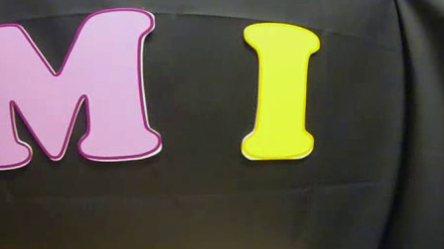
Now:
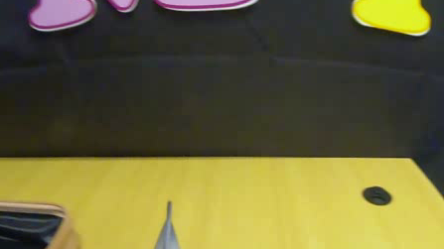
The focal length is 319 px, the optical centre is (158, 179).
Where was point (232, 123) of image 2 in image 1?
[145, 245]
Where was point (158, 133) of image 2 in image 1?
out of view
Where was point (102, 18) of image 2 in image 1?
[37, 163]
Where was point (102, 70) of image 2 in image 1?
[37, 204]
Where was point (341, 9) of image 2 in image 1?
[232, 146]
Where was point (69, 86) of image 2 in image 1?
[9, 214]
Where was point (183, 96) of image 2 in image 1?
[103, 226]
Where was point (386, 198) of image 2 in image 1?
out of view
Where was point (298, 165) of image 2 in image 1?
out of view
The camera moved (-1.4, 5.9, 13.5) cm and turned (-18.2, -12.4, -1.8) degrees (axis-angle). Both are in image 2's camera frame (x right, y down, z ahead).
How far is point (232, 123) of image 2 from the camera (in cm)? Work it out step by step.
In image 1: (145, 245)
Lens distortion: too large to triangulate
Estimated depth: about 55.6 cm
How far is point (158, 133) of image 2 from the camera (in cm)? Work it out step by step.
In image 1: out of view, so can't triangulate
Estimated depth: about 59.5 cm
